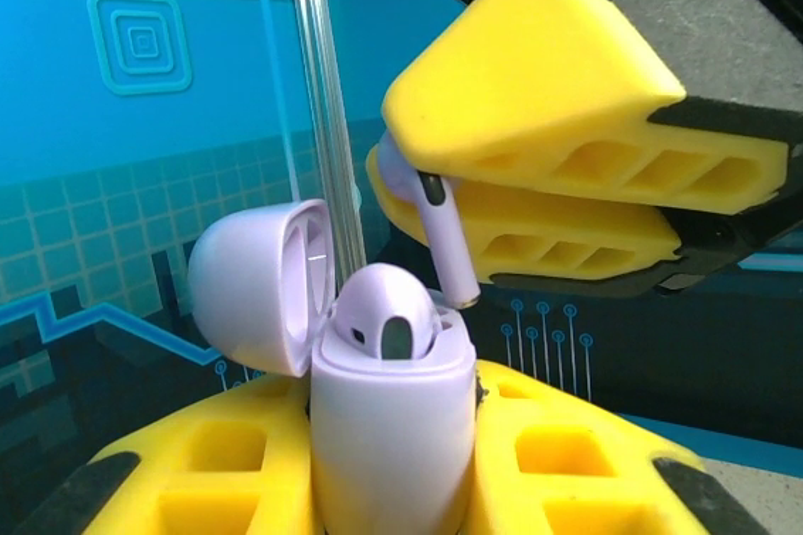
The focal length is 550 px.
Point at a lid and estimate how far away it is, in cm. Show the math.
Position in the image: (261, 278)
Edges: (261, 209), (261, 369)
Size in pixels = 369 − 209 = 160 px
Physical size ≈ 2.0 cm
Depth = focal length × physical size ÷ size in pixels = 550 × 2.0 ÷ 160 = 6.9 cm
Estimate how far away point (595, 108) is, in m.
0.071
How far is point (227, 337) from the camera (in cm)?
6.7
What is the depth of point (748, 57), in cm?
7.5
